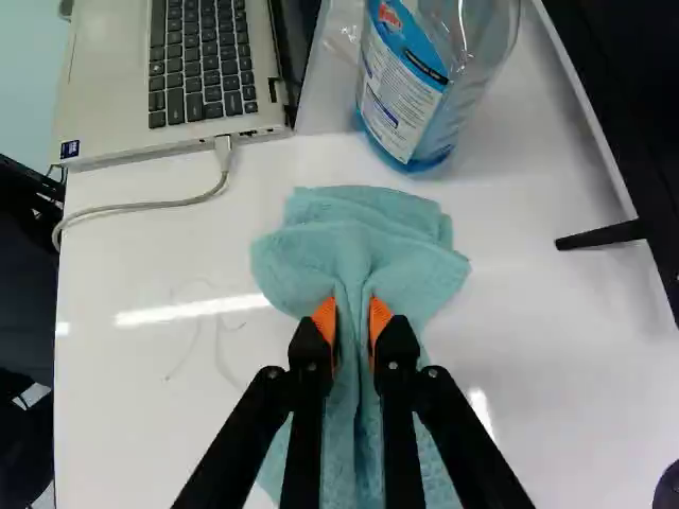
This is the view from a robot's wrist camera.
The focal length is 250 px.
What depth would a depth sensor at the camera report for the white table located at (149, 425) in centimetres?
19 centimeters

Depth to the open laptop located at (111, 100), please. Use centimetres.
24 centimeters

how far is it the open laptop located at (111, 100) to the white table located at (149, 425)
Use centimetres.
30 centimeters

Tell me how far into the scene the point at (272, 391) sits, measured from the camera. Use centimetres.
12 centimeters

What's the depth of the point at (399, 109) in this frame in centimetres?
18 centimeters

